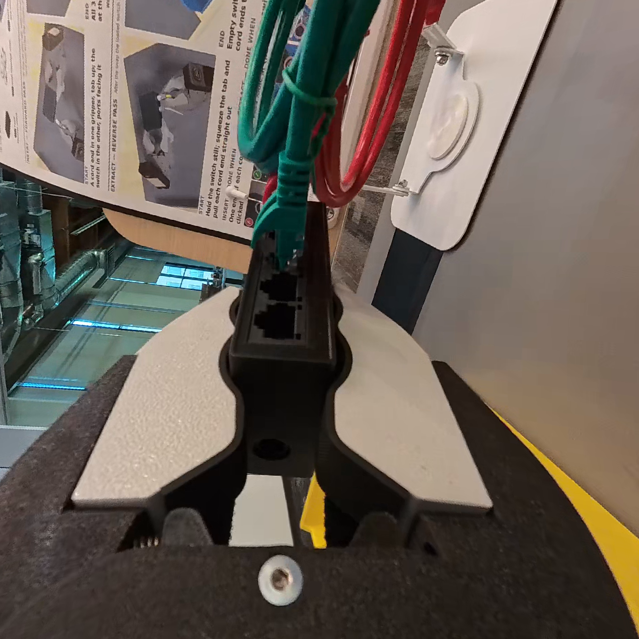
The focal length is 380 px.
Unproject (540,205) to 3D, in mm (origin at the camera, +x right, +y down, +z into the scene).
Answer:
(160, -85, 293)

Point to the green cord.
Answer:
[292,177]

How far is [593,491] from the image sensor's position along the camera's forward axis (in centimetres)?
23.4

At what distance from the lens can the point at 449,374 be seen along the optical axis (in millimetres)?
93

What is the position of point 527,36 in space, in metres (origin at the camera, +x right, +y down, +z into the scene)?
(0.165, -0.228, 0.318)

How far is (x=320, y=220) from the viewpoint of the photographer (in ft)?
0.410

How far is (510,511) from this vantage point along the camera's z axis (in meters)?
0.065

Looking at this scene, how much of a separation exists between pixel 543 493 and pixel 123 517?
0.231 ft

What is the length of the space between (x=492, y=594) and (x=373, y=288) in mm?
495

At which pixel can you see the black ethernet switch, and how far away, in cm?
(282,323), 9.7 cm

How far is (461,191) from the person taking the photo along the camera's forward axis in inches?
14.68

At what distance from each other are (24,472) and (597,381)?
27.9 centimetres

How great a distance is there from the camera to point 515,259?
308 mm

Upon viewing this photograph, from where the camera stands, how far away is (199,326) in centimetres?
10.2

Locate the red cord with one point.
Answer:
[387,100]

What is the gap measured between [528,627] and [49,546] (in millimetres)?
65

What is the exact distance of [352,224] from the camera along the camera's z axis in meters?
2.756

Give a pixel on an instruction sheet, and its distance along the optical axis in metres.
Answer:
(110, 27), 0.295 metres
